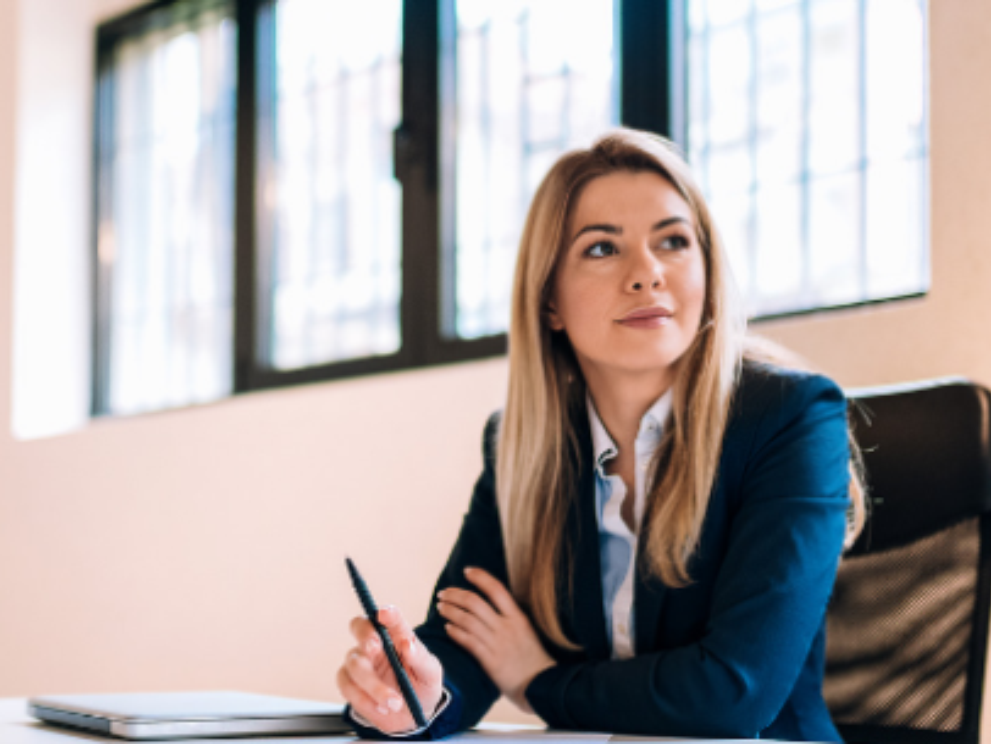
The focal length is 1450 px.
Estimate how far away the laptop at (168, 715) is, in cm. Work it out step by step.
Edge pixels: (30, 715), (342, 709)
Real size ≈ 25.4 cm
Size in the image = √((342 − 30)² + (715 − 709)²) = 312 px
Distance = focal length × real size ÷ size in the image = 1450 × 25.4 ÷ 312 = 118.0 cm
